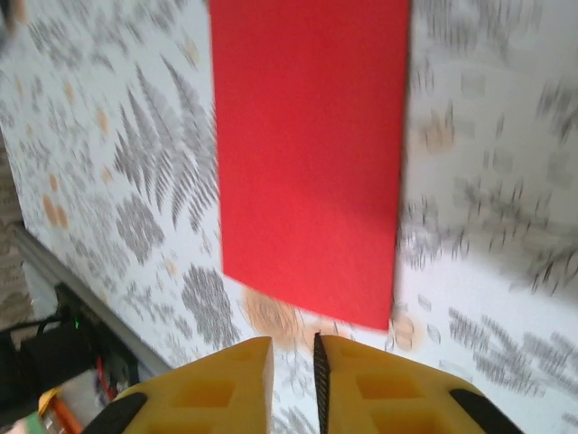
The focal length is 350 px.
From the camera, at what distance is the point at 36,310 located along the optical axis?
62.6 cm

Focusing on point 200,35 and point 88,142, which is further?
point 88,142

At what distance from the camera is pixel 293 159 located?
14.3cm

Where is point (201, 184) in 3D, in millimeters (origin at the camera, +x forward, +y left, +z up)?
(198, 51, 18)

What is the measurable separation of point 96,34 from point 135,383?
0.316m

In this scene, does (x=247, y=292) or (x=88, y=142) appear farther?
(x=88, y=142)

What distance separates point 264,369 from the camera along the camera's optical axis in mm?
71

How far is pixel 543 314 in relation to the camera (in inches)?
4.04

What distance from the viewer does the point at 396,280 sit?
132 mm

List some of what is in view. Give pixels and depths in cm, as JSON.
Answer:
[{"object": "paper", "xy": [307, 154], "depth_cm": 13.8}]

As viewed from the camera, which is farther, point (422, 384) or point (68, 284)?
point (68, 284)

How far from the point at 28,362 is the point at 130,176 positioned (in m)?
0.250

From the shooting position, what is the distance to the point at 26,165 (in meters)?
0.432

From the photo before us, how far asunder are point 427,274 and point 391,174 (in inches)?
1.46

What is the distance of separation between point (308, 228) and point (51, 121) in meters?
0.319

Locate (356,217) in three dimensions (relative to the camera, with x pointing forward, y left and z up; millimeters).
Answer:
(131, -24, 0)

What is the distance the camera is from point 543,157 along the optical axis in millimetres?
93

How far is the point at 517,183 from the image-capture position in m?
0.098
